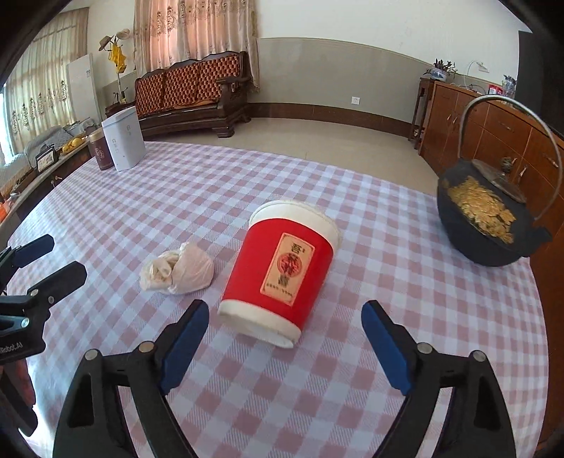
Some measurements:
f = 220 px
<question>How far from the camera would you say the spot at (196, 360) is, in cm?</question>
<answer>12.7cm.</answer>
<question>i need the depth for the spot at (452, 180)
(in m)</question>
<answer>0.176m.</answer>
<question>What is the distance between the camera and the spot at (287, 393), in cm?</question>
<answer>11.4cm.</answer>
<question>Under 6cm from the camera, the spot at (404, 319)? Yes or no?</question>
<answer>No.</answer>
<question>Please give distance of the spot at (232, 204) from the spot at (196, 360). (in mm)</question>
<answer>179mm.</answer>
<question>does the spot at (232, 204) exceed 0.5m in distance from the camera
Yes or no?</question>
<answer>No.</answer>
